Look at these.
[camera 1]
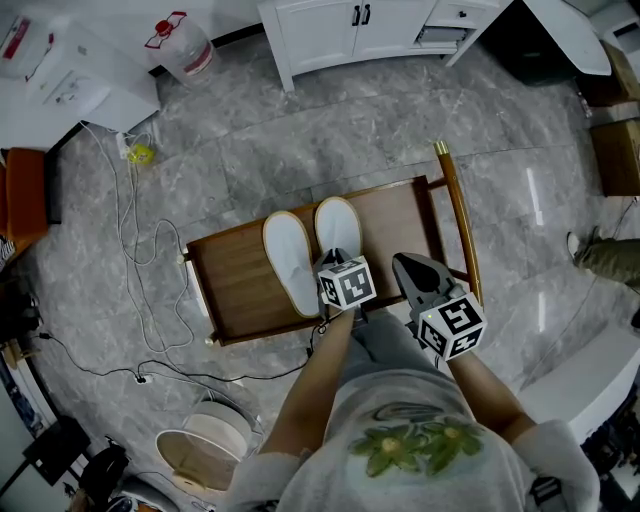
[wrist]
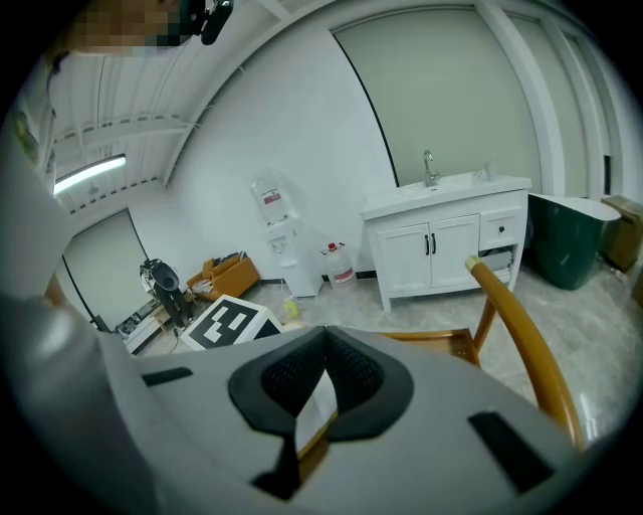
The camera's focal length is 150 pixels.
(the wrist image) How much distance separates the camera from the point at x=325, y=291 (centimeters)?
Around 161cm
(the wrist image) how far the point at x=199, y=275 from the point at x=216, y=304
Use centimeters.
Around 349cm
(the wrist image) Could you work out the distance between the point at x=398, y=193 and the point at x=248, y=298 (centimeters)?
Around 227cm
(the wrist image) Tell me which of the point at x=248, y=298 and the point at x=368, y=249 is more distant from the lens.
The point at x=248, y=298
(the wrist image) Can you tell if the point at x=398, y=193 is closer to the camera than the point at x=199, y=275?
Yes
